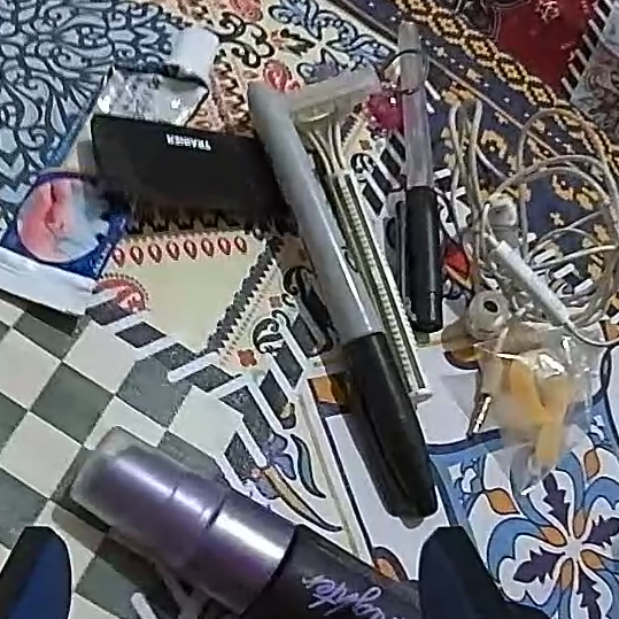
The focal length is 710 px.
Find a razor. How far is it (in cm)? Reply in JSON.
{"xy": [331, 125], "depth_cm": 21.0}
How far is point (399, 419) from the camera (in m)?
0.17
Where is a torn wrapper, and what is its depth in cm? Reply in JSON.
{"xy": [59, 239], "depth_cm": 16.7}
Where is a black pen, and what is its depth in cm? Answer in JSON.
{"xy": [415, 209], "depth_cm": 21.1}
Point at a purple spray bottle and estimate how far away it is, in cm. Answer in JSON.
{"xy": [247, 555], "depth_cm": 13.8}
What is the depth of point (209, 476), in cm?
16.3
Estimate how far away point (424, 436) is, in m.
0.19
